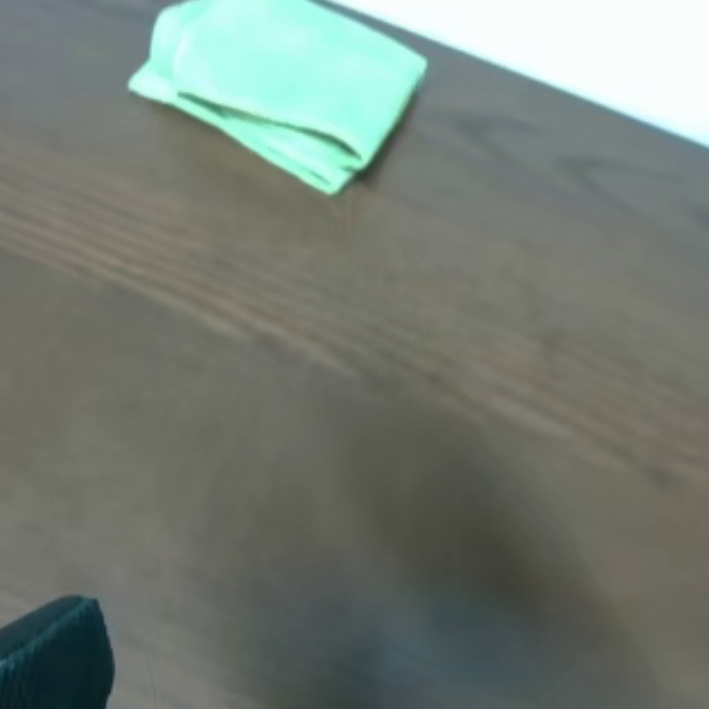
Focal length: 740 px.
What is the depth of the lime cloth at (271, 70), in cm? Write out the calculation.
Real span ≈ 16.3 cm
Endpoints: (163, 13), (389, 132)
Apparent span = sqrt((389 - 163)^2 + (132 - 13)^2) = 255 px
Depth = focal length * real span / apparent span = 740 * 16.3 / 255 = 47.3 cm
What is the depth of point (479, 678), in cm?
30.8
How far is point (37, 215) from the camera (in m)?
0.386
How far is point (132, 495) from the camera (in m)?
0.314
